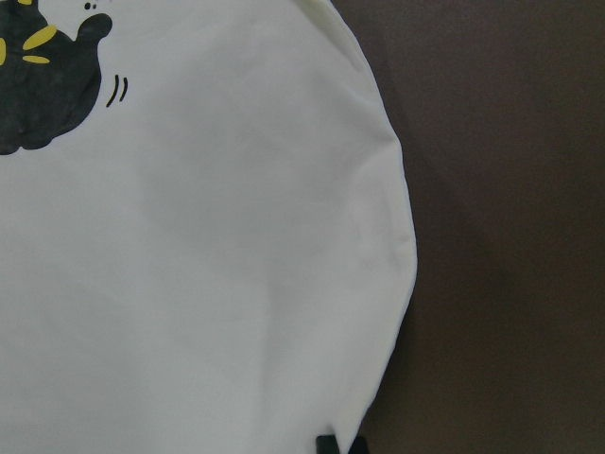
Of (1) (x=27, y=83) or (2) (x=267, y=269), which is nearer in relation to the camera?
(2) (x=267, y=269)

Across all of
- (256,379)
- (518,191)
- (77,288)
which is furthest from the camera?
(77,288)

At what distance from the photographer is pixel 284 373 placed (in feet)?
0.773

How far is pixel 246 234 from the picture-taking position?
0.830 ft

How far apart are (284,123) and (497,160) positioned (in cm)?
11.7

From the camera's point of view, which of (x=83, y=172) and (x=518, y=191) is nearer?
(x=518, y=191)

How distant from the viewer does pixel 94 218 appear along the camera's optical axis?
27.7 cm

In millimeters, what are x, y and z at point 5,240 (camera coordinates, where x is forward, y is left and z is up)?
(291, 199, -10)

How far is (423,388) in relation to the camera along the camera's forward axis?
8.88 inches

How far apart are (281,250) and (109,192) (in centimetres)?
11.9

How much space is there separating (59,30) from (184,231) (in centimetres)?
16.7

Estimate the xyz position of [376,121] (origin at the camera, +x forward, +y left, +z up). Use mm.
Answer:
(238, -40, 57)

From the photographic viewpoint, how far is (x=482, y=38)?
230 millimetres

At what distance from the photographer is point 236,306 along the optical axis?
251mm

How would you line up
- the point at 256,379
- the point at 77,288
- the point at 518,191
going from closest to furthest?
the point at 518,191
the point at 256,379
the point at 77,288

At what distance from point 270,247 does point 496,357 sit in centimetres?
13.1

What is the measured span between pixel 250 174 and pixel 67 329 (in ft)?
0.507

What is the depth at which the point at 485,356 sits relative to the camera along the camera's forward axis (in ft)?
0.721

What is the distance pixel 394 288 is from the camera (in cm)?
22.3

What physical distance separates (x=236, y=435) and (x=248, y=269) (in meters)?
0.092

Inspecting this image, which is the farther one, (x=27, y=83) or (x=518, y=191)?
(x=27, y=83)

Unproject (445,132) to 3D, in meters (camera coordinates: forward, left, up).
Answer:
(0.231, -0.075, 0.049)

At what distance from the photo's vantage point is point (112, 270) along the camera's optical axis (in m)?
0.272
